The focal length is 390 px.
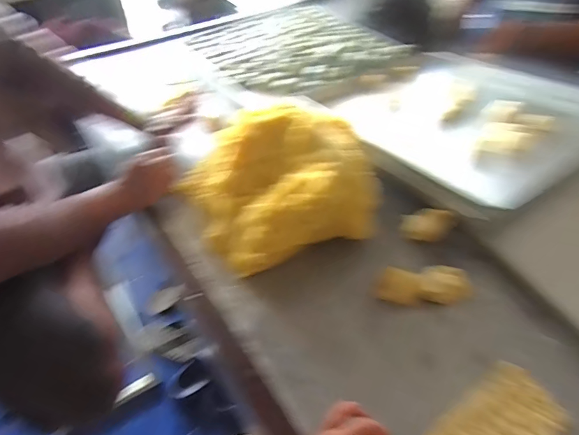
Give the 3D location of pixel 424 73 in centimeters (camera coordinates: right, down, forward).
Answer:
(33.5, -35.8, 98.9)

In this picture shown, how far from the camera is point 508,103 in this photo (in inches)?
32.09

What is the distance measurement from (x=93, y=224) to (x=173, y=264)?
0.155 m

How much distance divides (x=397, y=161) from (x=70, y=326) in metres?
0.606

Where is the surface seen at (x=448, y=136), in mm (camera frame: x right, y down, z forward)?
(310, -158, 778)

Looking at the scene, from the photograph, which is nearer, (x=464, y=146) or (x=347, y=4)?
(x=464, y=146)

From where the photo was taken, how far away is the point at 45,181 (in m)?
0.764

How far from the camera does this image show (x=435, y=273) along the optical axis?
586mm

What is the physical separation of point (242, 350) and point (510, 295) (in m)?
0.405

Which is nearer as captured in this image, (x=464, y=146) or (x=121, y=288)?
(x=464, y=146)

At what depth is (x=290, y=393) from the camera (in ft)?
1.632

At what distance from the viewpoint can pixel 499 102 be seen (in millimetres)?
815

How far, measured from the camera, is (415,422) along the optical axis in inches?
18.39

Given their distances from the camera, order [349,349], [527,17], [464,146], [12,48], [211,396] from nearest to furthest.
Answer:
1. [349,349]
2. [12,48]
3. [464,146]
4. [211,396]
5. [527,17]

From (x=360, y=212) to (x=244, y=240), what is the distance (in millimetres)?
180

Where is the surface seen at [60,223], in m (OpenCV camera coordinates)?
(-0.342, 0.009, 0.569)

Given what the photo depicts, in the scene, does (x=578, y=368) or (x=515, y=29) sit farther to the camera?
(x=515, y=29)

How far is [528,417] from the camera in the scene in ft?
1.521

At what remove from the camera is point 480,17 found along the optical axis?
1300 mm

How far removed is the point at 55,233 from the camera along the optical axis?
57.4 cm

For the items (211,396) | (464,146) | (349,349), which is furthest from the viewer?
(211,396)

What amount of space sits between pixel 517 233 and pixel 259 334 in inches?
24.58

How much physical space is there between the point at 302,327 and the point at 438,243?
27.7cm
